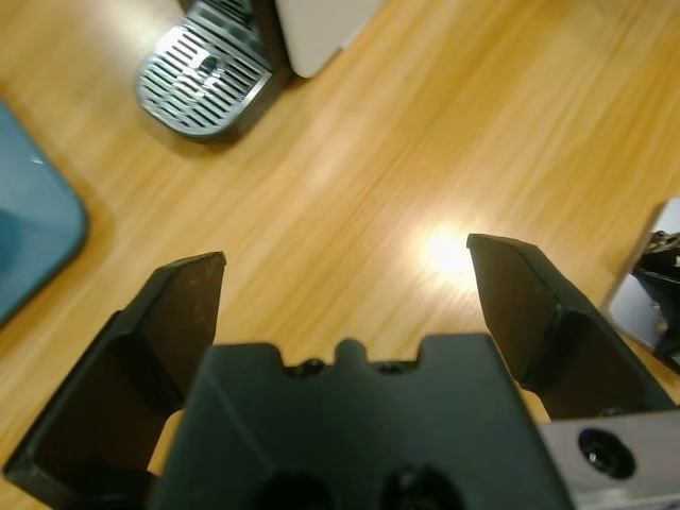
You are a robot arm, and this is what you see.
**Question:** Which is closer: the spot at pixel column 181, row 126, the spot at pixel column 49, row 61? Tell me briefly.
**Answer:** Going with the spot at pixel column 181, row 126.

**Question:** Tell me the distance from the viewpoint to the spot at pixel column 417, row 281. Tell me briefly.
**Answer:** About 9 inches from the camera.

**Question:** Checking: how far is the spot at pixel column 502, row 116 from my camera right now? Tell me briefly.
**Answer:** Roughly 10 inches from the viewpoint.

**Question:** What distance separates the spot at pixel column 181, row 126 from the spot at pixel column 502, row 116? Tell me briefly.
**Answer:** About 9 inches.

